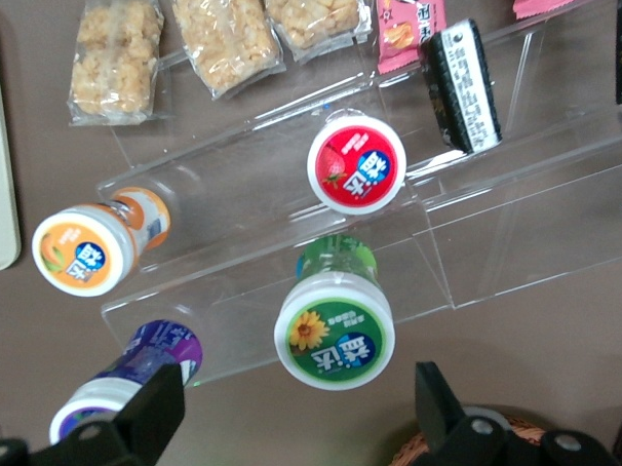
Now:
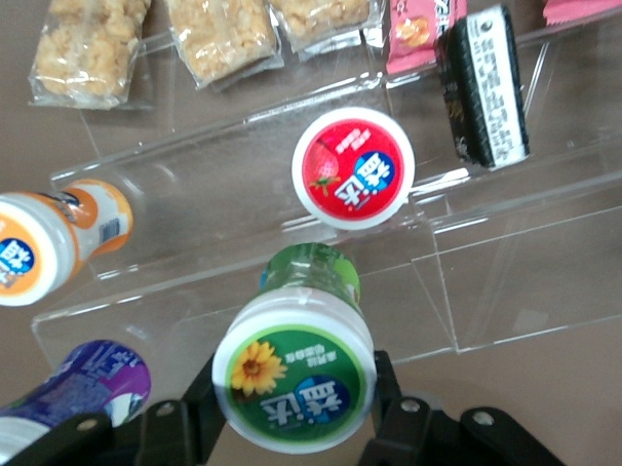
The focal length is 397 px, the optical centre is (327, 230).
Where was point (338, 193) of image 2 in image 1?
[345, 186]
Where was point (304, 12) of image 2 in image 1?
[302, 26]
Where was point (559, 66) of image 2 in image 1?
[535, 50]
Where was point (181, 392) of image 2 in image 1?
[229, 357]
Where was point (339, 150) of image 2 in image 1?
[344, 151]
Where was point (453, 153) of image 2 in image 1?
[440, 140]
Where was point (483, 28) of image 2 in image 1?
[455, 39]
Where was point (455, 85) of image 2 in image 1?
[436, 86]
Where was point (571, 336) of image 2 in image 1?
[560, 291]
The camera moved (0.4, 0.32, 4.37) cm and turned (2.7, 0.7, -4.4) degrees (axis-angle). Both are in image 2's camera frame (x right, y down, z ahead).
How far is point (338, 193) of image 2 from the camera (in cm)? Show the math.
In image 1: (345, 186)
Lens distortion: small
Without the rotation = (345, 186) rotated by (-2.7, -0.7, 4.4) degrees = (343, 206)
Disparity in y = 206 - 193 = 13 px
Pixels from centre = 206 - 230 = -24 px
Depth = (focal length * move down - pixels from centre * move ahead) / disparity = (397 * 0.32 - (-24) * 4.37) / 13 = (127.04 - (-104.88)) / 13 = 231.92 / 13 = 17.8 cm
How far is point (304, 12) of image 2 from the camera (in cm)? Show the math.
In image 1: (302, 26)
Lens distortion: small
Without the rotation = (302, 26) rotated by (-2.7, -0.7, 4.4) degrees = (312, 48)
Disparity in y = 48 - 12 = 36 px
Pixels from centre = 48 - 230 = -182 px
Depth = (focal length * move down - pixels from centre * move ahead) / disparity = (397 * 0.32 - (-182) * 4.37) / 36 = (127.04 - (-795.34)) / 36 = 922.38 / 36 = 25.6 cm
